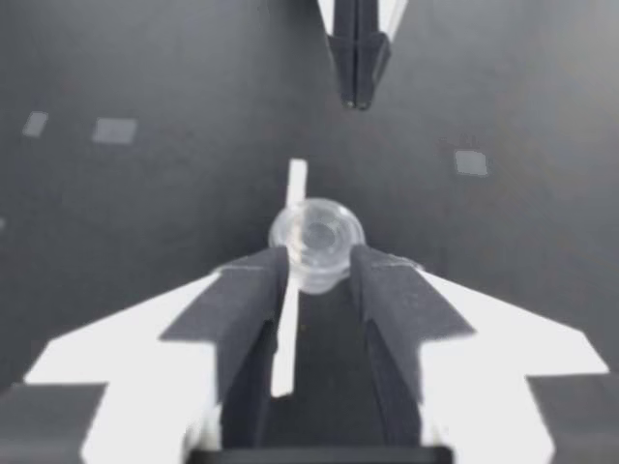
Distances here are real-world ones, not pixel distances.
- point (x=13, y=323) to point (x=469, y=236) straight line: 24 cm
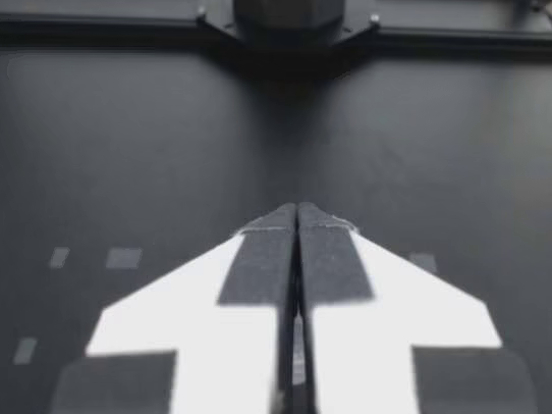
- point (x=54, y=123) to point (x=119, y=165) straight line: 9 cm
